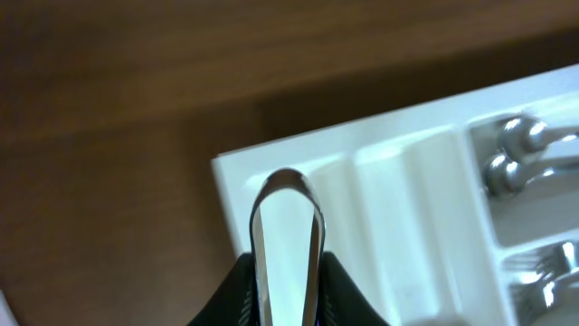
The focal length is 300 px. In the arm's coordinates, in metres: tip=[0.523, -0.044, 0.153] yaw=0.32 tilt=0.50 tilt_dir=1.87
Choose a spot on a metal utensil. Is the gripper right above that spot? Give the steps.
Metal utensil: at (526, 139)
Spot straight below the gripper: (287, 210)
Gap right in the picture ≈ 0.196 m
Gap up in the picture ≈ 0.063 m
Picture right, in the arm's axes = (cos(yaw), sin(yaw)) = (cos(0.32), sin(0.32)) = (0.949, 0.315)
Picture up, in the arm's axes = (-sin(yaw), cos(yaw)) = (-0.315, 0.949)
Move = gap right × picture right + gap up × picture up = 0.196 × (0.949, 0.315) + 0.063 × (-0.315, 0.949) = (0.166, 0.122) m
Target = tip + move = (0.523, -0.044) + (0.166, 0.122) = (0.689, 0.078) m
Distance to move = √(0.166² + 0.122²) = 0.206 m
Lined up (within 0.02 m)? 0.206 ≥ 0.02, so no
